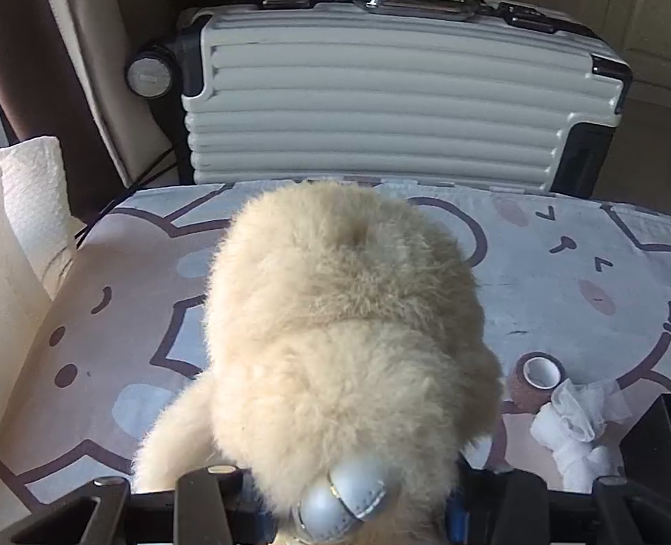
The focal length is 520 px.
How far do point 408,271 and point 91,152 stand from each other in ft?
1.663

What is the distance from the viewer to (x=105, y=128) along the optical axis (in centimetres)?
50.3

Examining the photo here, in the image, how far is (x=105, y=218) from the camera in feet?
1.795

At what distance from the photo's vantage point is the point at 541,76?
18.78 inches

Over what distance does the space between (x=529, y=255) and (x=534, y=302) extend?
0.065 meters

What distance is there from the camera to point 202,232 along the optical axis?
0.513 meters

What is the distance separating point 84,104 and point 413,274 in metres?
0.482

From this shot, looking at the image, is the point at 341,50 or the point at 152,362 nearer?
the point at 152,362

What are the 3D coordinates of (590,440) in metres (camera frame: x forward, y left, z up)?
(0.305, -0.172, -0.111)

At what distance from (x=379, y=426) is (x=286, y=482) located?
0.068 feet

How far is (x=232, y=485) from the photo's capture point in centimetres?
9.4

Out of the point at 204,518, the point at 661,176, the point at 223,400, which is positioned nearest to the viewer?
the point at 204,518

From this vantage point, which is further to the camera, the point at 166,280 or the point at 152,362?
the point at 166,280

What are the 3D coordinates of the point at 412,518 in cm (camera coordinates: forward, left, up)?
(9.2, -1.5, -4.8)

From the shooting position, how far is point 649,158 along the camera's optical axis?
1035 mm

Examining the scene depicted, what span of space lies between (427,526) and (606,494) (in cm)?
3.7

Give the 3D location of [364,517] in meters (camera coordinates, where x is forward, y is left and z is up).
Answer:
(0.087, -0.005, -0.045)

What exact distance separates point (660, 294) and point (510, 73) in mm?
275

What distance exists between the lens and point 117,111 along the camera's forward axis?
49.8 cm

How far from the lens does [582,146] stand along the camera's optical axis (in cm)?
53.3

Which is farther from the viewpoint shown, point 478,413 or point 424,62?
point 424,62

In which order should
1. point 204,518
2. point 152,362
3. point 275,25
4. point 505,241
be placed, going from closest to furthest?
1. point 204,518
2. point 152,362
3. point 275,25
4. point 505,241

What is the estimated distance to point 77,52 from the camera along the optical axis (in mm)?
420
